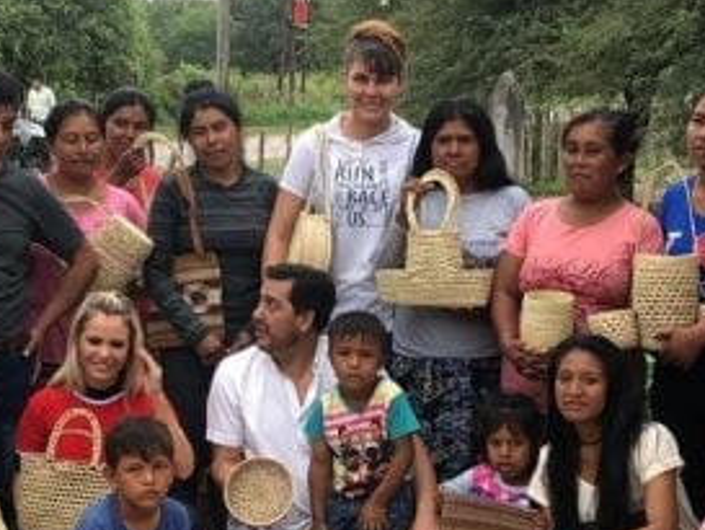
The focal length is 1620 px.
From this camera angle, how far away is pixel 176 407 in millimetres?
5404

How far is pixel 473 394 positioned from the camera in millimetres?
5261

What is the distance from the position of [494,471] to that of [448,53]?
1661 centimetres

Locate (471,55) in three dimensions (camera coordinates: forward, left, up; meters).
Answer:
(20.59, -1.48, 2.61)

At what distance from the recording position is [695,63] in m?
14.3

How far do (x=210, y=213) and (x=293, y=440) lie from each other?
0.87m

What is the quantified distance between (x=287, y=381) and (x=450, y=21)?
16.3m

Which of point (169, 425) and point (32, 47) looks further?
point (32, 47)

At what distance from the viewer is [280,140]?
128 ft

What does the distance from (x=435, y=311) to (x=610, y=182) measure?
0.73 metres

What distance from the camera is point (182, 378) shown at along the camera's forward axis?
5.41 meters

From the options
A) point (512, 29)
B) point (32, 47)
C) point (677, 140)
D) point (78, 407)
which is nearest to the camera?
point (78, 407)

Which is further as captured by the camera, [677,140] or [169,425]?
[677,140]

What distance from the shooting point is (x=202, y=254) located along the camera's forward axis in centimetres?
538

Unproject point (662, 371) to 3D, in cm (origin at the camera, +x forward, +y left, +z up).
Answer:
(492, -93, -32)

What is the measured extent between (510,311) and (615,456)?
68cm

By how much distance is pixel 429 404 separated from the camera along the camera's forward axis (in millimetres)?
5269

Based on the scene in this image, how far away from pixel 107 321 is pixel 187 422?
2.39 feet

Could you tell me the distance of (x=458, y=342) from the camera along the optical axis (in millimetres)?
5233

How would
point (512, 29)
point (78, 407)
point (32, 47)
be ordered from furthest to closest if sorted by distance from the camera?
point (32, 47), point (512, 29), point (78, 407)

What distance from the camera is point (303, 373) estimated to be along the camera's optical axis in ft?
16.6

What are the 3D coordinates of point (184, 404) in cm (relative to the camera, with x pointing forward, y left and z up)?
(541, 56, -47)

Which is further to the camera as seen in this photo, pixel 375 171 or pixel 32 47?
pixel 32 47
